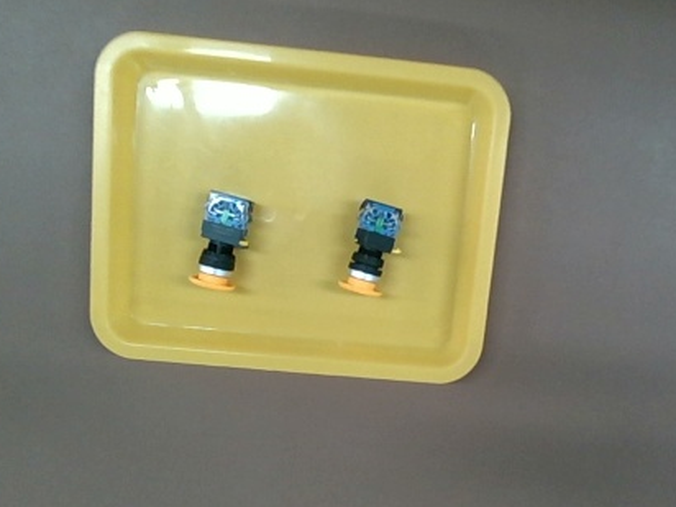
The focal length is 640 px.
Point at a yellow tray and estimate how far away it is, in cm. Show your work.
Position in the image: (302, 132)
Edges: (93, 191), (495, 228)
Apparent size = sqrt((495 - 93)^2 + (228 - 191)^2) = 404 px
Real size: about 33.4 cm
Depth = focal length * real size / apparent size = 640 * 33.4 / 404 = 52.9 cm
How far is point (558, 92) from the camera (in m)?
0.548
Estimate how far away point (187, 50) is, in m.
0.501
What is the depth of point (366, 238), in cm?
52.9
